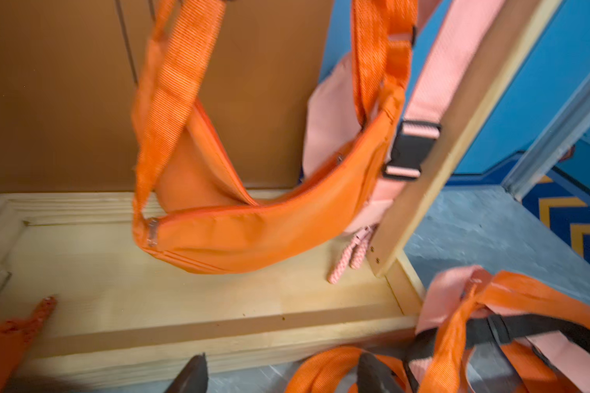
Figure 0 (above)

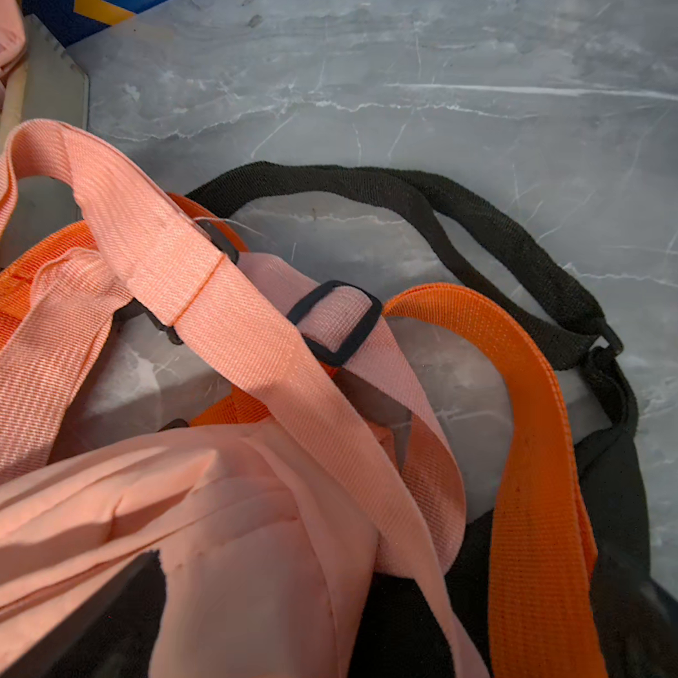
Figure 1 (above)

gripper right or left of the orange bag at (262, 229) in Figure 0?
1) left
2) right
2

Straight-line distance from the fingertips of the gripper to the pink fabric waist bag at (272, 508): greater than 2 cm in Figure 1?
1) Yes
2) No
1

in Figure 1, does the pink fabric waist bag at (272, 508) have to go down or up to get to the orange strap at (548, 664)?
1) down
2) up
1

